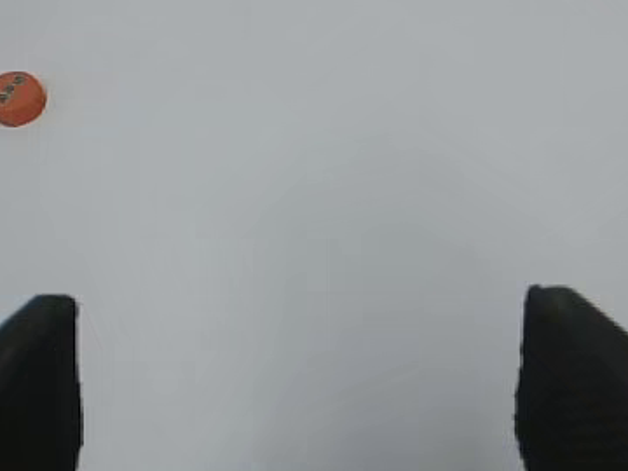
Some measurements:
Measured from the camera, pixel <627, 180> is 440 millimeters away.
Comparing pixel <450, 346> with pixel <25, 414>, the nearer to the camera is pixel <25, 414>.
The estimated depth of pixel <428, 215> from the camera is 428 millimeters.
Relative to the camera, pixel <482, 173> sits at a depth of 442 millimeters.
The camera sees pixel <510, 365> at a depth of 386 millimeters.
